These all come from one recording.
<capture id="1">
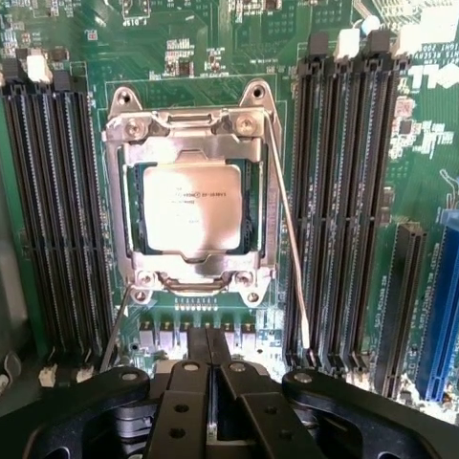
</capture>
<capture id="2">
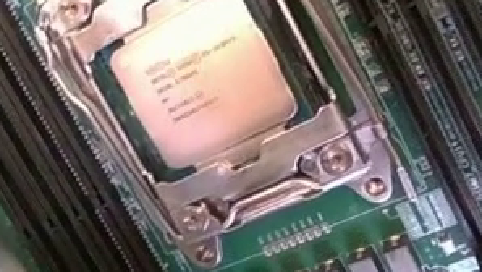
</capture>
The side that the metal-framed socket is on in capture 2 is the right.
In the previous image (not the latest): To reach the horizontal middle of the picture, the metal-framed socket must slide right.
